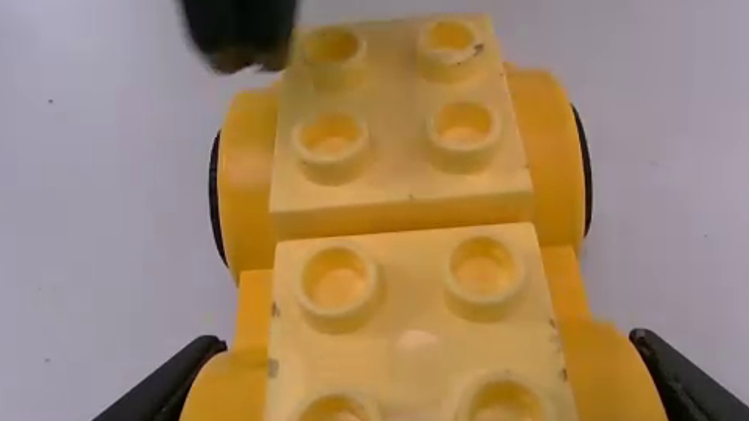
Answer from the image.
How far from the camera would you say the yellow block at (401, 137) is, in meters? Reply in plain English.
The range from the camera to the yellow block at (401, 137) is 0.078 meters.
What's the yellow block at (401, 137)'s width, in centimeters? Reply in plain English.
The width of the yellow block at (401, 137) is 3.1 centimeters.
